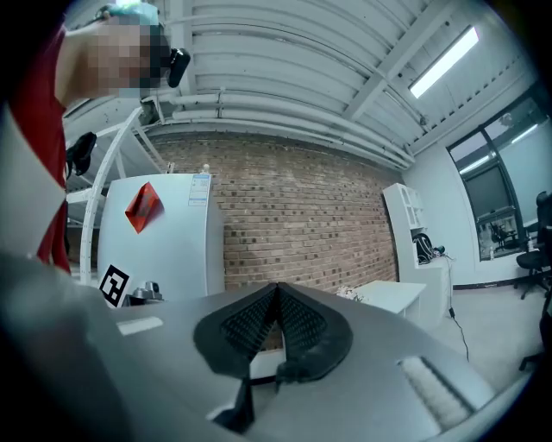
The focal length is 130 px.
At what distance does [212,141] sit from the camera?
1185mm

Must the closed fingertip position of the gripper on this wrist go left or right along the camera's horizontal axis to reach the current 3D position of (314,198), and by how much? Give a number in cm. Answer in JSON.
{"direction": "right", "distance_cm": 38.0}

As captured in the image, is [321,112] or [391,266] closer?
[321,112]

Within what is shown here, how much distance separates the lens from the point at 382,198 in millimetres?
1609

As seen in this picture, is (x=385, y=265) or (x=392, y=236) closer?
(x=385, y=265)

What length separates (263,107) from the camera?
108.7cm

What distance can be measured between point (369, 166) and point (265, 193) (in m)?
1.799

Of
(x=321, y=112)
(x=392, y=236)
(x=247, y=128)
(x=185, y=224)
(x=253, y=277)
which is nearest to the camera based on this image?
(x=185, y=224)

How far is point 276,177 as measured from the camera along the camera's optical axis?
48.55 inches

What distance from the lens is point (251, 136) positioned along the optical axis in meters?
1.313

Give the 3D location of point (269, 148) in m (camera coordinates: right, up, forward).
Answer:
(-0.088, 0.789, 1.322)

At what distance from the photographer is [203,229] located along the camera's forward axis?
15.74 inches

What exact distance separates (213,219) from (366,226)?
1596mm

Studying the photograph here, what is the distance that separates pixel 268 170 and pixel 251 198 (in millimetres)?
357

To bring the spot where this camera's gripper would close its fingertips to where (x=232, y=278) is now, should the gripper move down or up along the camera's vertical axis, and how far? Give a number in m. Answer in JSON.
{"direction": "down", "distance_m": 0.392}

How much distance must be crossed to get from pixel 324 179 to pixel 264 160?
0.698m

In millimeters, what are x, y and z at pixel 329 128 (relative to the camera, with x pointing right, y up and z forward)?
(610, 1069, 1273)

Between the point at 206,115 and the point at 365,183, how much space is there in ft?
6.789

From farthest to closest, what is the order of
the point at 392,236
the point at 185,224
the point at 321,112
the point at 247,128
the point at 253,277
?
the point at 392,236
the point at 247,128
the point at 321,112
the point at 253,277
the point at 185,224

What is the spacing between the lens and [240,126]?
4.143ft

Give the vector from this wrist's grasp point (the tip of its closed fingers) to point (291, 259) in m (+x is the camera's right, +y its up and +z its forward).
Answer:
(0.121, -0.280, 0.954)

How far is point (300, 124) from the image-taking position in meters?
1.210

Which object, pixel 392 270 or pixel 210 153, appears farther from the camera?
pixel 392 270

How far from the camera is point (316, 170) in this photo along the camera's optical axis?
1.392 m

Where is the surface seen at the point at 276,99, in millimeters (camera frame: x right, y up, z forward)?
(-11, 1122, 959)

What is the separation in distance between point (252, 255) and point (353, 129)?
5.774 feet

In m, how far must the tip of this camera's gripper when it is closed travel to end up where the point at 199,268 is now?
0.367
